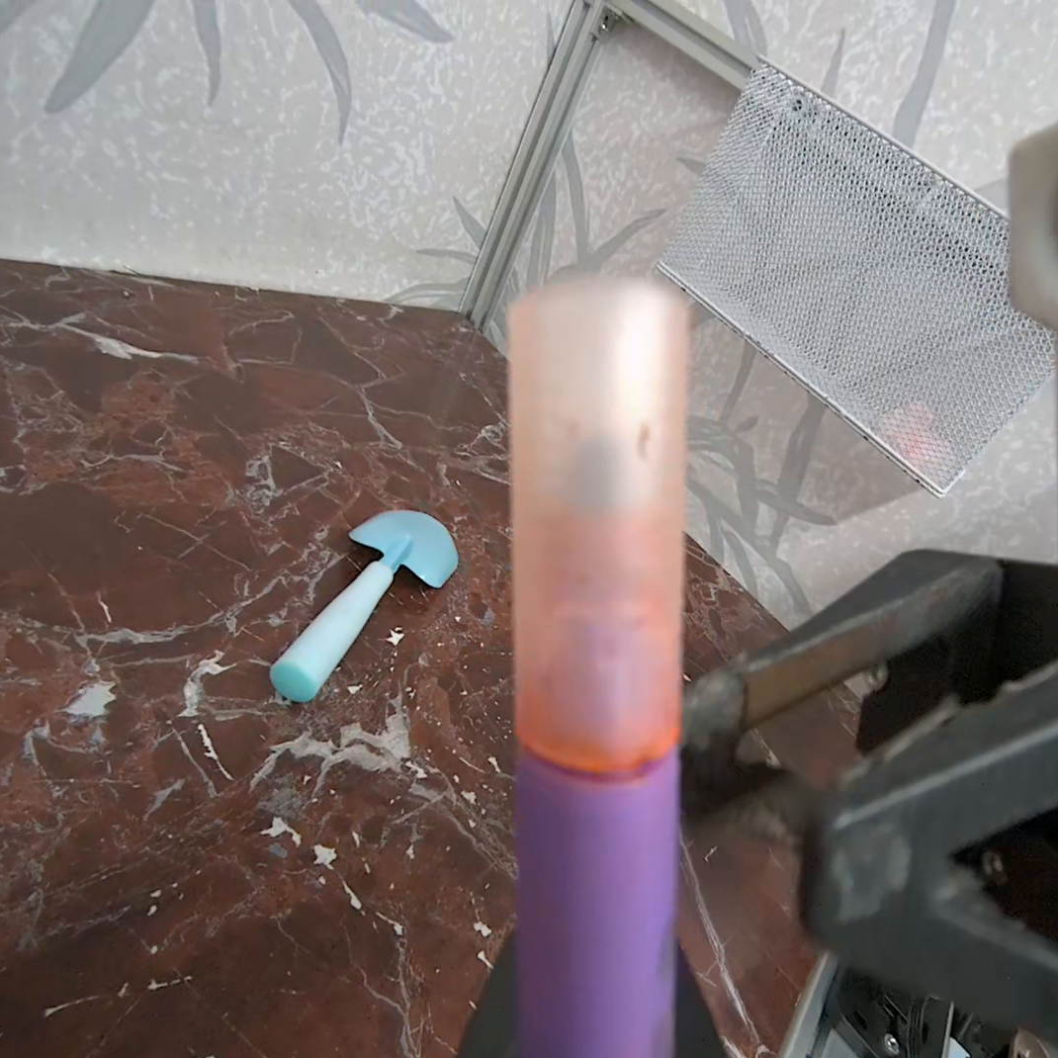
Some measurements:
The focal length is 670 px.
**If the camera moved only as far as the light-blue toy shovel is away, would it still fall short of the pale pinkish pen cap @ column 596, row 335?**
no

**Putting the pale pinkish pen cap @ column 596, row 335 and the light-blue toy shovel in a lunchbox without changing their sideways order in the image, on which side does the light-blue toy shovel end up: right or left?**
left

**If a depth cutoff kept only the closer of the pale pinkish pen cap @ column 596, row 335 and the light-blue toy shovel, would the pale pinkish pen cap @ column 596, row 335 be kept?**
yes

